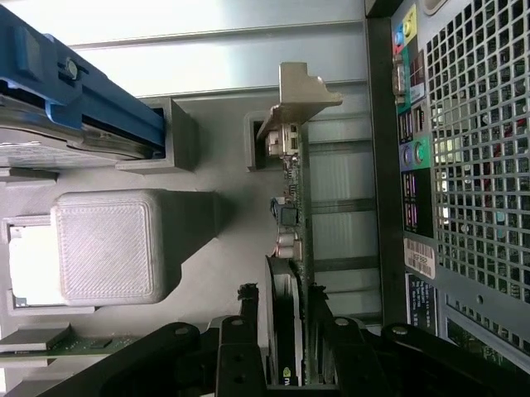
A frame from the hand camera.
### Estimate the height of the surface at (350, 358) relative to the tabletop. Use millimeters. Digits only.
133

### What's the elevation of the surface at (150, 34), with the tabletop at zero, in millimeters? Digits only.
0

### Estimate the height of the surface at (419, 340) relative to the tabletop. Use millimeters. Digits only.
120

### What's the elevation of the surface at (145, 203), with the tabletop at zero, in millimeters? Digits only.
139

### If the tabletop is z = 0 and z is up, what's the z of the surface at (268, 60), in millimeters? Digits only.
0

